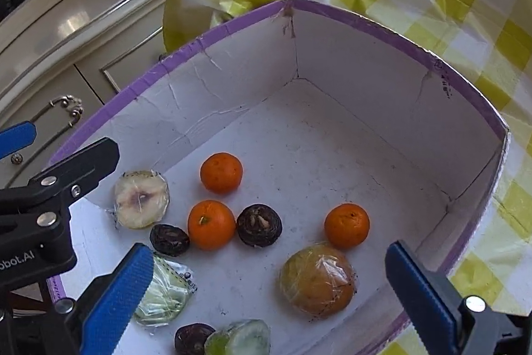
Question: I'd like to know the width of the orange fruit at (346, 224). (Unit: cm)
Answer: 3.9 cm.

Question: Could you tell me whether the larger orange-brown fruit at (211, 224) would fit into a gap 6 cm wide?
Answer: Yes.

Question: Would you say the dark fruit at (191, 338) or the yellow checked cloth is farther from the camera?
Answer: The yellow checked cloth.

